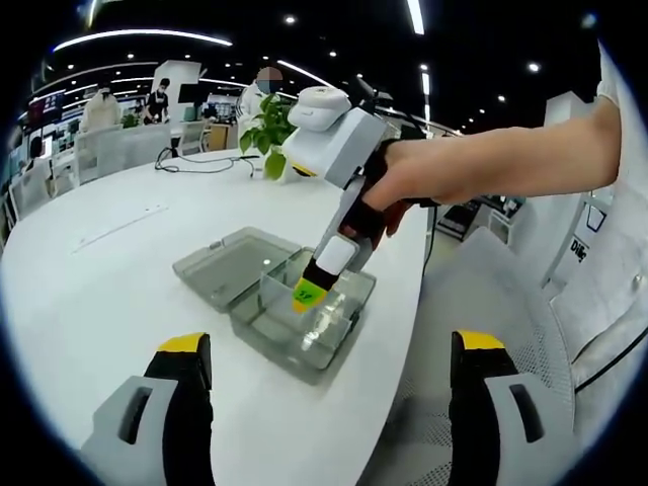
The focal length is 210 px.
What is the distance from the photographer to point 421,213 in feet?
2.50

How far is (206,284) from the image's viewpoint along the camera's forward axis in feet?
0.74

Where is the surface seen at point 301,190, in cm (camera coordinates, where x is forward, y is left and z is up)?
(66.7, 8.9, 16.3)

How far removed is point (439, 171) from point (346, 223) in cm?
7.5

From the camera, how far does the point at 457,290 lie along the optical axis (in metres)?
0.28

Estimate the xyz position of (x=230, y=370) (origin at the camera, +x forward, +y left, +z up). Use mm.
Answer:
(169, 99, -129)

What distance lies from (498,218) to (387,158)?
8.553 ft

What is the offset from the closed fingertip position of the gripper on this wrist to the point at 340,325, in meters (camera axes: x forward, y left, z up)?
(0.138, -0.011, -0.047)

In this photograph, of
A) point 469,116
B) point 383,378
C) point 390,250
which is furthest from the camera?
point 469,116

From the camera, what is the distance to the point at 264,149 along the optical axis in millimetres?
621

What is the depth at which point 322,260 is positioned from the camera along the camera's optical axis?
15.8 centimetres

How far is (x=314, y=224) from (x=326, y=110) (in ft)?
1.18

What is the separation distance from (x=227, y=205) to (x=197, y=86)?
3631 mm

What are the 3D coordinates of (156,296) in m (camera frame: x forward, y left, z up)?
(0.209, 0.230, -0.073)

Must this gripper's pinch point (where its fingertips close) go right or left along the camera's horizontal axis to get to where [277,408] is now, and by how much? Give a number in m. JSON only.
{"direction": "left", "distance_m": 0.051}

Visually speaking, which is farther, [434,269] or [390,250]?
[390,250]

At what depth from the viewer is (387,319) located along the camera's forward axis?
278 mm

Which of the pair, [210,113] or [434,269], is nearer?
[434,269]

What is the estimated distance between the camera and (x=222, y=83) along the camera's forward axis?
3683 mm

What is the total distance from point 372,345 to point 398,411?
0.09 meters

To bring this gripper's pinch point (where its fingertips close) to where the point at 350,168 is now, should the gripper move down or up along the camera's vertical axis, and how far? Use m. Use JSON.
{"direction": "up", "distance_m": 0.110}

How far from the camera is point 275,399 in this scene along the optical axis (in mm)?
156

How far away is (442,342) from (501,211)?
2.82 m

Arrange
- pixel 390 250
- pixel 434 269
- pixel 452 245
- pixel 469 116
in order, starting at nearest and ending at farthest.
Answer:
pixel 434 269 → pixel 390 250 → pixel 452 245 → pixel 469 116

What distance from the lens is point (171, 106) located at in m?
2.26

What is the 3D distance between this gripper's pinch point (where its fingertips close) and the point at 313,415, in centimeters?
11.0
